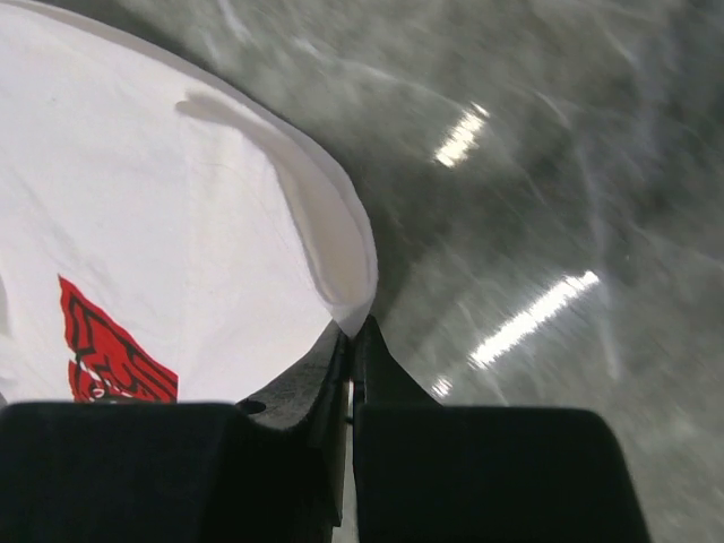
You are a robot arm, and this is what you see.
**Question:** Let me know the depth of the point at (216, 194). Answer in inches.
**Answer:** Measured from the camera, the point at (216, 194) is 8 inches away.

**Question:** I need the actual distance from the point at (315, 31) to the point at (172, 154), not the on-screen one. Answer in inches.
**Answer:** The point at (172, 154) lies at a distance from the point at (315, 31) of about 4 inches.

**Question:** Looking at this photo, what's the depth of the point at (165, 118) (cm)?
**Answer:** The depth of the point at (165, 118) is 19 centimeters.

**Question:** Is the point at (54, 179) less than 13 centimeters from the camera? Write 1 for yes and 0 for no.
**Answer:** 0

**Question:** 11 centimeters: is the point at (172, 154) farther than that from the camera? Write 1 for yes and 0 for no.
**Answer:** 1

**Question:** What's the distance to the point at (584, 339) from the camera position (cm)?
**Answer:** The depth of the point at (584, 339) is 15 centimeters.

